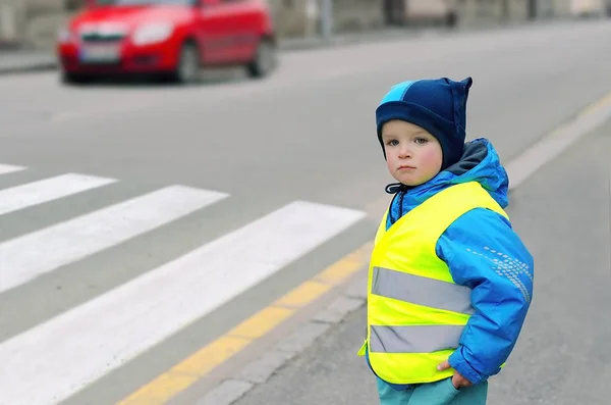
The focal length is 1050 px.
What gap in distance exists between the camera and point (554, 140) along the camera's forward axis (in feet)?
36.7

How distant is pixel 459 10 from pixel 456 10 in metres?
0.93

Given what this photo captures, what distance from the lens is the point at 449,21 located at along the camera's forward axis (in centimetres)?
4622

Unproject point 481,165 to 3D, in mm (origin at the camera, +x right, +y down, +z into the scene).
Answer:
(449, -94, 2682)

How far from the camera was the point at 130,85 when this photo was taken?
16844 mm

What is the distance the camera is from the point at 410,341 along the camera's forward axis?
267 cm

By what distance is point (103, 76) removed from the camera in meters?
17.2

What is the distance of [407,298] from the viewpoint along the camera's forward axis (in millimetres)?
2664

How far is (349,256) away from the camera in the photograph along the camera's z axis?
664cm

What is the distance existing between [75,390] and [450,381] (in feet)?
7.47

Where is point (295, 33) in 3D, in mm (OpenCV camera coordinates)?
(-320, -5597, 34750)

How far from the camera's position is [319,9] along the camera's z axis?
36.1 metres

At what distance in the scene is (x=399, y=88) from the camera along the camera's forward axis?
2.70 meters

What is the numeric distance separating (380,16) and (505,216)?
38.6 meters

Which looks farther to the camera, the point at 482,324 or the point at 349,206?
the point at 349,206

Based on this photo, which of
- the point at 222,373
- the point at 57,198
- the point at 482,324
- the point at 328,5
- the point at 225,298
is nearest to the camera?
the point at 482,324

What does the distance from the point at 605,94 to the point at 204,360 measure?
1211 cm

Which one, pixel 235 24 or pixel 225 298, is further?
pixel 235 24

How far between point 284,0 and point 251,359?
30485mm

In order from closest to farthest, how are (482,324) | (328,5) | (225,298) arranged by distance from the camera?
(482,324) < (225,298) < (328,5)

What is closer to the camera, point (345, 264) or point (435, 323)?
point (435, 323)

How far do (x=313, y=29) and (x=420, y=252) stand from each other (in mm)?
33850

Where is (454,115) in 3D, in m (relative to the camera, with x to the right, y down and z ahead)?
(0.38, -0.22, 2.66)
